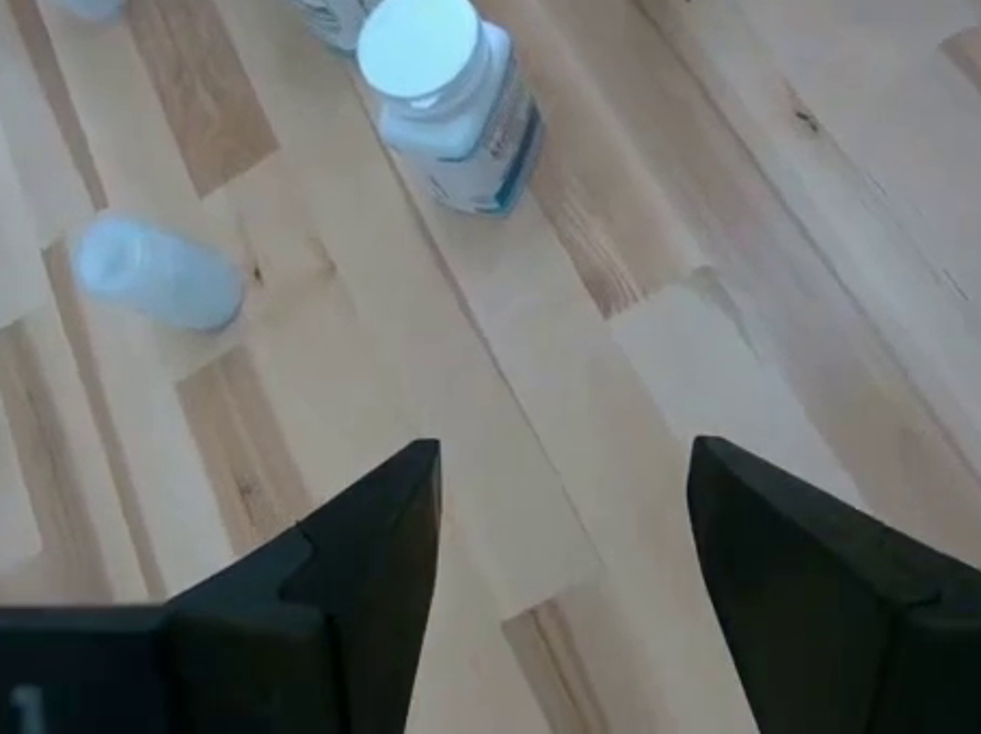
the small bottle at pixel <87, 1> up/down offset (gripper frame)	up 10 centimetres
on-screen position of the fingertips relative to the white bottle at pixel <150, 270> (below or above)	below
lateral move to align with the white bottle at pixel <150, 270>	left 14 centimetres
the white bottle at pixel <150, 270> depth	26 centimetres
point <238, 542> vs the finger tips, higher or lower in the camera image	lower
